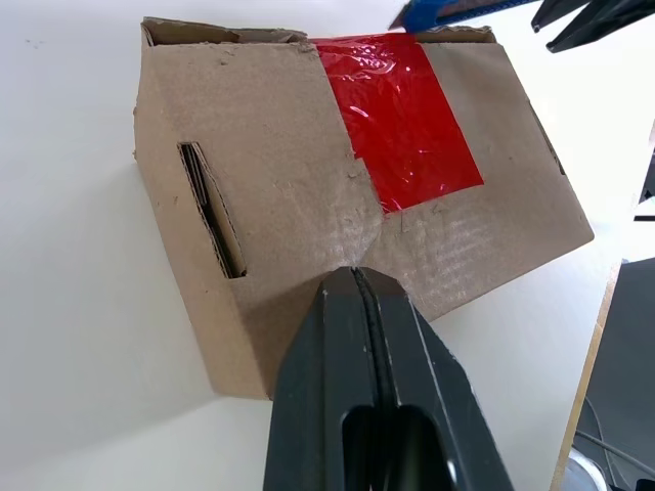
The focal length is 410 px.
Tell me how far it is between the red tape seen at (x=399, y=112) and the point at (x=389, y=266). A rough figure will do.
Close to 5 centimeters.

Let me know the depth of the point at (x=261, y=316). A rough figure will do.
The depth is 9 centimeters.

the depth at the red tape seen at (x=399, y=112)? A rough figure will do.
It's roughly 13 centimeters from the lens.

